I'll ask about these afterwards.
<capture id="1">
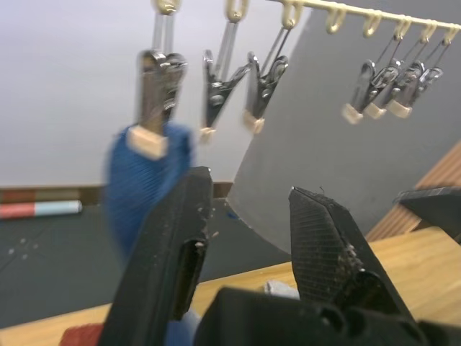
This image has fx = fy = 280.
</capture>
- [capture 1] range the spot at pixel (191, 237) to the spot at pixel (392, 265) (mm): 389
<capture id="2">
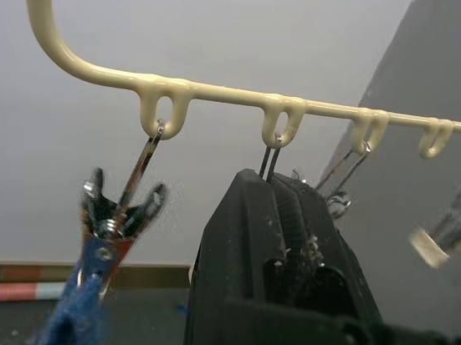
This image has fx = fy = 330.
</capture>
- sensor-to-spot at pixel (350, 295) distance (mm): 61
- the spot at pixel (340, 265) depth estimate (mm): 66
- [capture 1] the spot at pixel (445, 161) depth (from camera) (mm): 483
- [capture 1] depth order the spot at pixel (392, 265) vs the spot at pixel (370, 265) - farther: spot at pixel (392, 265)
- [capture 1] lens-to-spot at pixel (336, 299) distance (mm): 65
